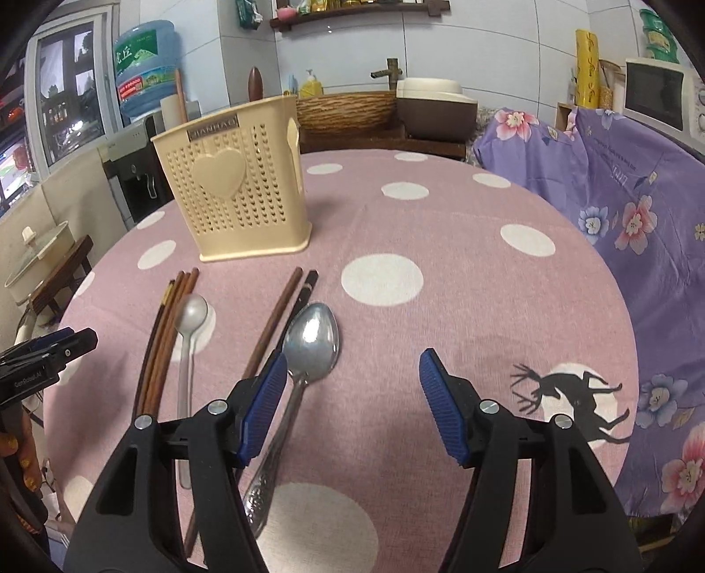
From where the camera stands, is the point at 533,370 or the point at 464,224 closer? the point at 533,370
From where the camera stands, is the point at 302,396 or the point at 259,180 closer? the point at 302,396
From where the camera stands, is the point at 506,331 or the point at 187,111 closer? the point at 506,331
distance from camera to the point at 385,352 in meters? roughly 0.175 m
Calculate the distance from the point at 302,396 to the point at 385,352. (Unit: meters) roughly 0.061 m
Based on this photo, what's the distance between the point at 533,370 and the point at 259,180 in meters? roughly 0.266 m
